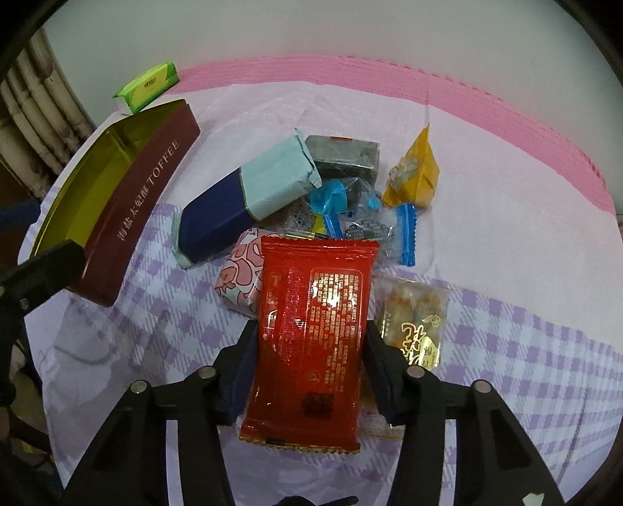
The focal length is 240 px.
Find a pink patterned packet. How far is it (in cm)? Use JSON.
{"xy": [238, 273], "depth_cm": 13.4}
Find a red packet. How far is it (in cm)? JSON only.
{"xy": [312, 335], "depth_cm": 10.6}
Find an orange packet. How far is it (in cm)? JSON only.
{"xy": [417, 171], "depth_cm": 13.9}
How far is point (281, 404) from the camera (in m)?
0.10
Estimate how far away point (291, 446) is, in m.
0.09
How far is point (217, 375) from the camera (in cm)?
7.3
